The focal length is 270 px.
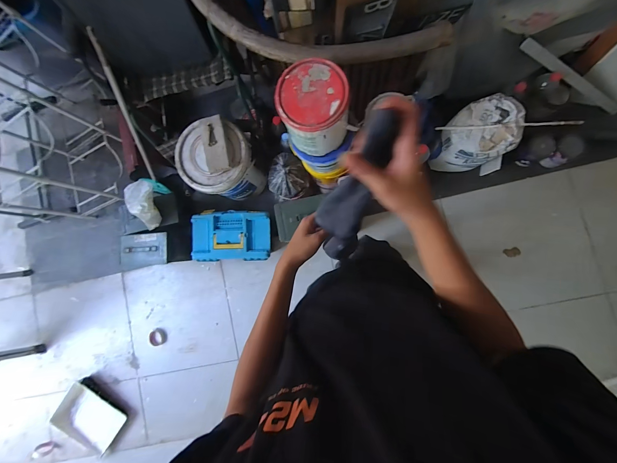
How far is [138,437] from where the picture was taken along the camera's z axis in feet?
4.628

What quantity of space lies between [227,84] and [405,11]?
1029 millimetres

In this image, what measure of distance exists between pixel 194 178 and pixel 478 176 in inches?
51.03

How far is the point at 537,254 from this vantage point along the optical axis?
135.8cm

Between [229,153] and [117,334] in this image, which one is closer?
[229,153]

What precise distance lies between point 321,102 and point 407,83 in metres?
0.599

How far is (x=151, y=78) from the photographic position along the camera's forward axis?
3.437ft

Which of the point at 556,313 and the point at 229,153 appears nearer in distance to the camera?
the point at 229,153

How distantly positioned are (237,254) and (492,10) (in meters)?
1.274

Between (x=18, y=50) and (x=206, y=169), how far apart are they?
120.1cm

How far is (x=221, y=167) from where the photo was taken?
106.2 centimetres

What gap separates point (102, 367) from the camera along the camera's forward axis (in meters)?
1.456

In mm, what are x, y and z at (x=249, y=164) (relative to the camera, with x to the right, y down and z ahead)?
(-246, -283, 1120)

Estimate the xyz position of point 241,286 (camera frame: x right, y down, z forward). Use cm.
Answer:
(-36.3, 30.0, 145.2)

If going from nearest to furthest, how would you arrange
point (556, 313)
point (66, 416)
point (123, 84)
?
point (123, 84) < point (556, 313) < point (66, 416)

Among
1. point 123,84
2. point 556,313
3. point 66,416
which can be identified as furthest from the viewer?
point 66,416

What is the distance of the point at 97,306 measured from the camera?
1.538m

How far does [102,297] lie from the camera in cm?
153.6

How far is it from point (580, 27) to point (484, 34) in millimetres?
410

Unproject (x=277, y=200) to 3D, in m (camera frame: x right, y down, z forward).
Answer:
(-0.164, -0.164, 1.410)

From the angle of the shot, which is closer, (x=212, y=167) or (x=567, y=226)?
(x=212, y=167)

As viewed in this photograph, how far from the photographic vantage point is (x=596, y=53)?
1031mm

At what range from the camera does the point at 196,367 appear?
1.444m
